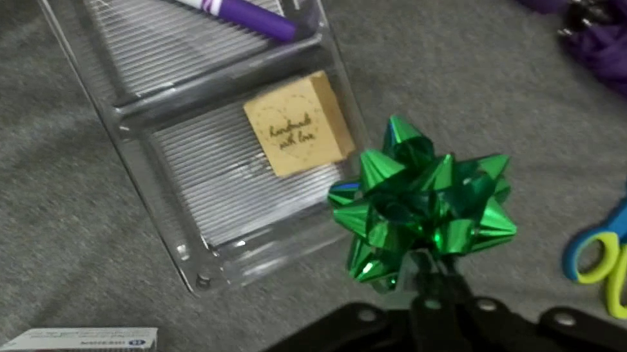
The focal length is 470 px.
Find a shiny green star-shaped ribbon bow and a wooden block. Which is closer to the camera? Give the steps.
Shiny green star-shaped ribbon bow: pixel (423, 200), depth ~ 15.7 cm
Wooden block: pixel (294, 113), depth ~ 28.3 cm
Depths: 15.7 < 28.3
Closer to the camera: shiny green star-shaped ribbon bow
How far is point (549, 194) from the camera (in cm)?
37.6
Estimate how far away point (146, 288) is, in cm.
31.7
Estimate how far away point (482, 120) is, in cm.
34.9
